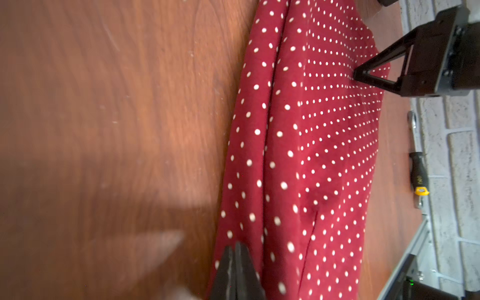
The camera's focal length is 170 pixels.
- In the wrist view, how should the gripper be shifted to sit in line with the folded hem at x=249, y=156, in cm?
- Move the gripper 0.8 centimeters right and 3.8 centimeters up.
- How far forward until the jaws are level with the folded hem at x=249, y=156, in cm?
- Close to 3.0 centimeters.
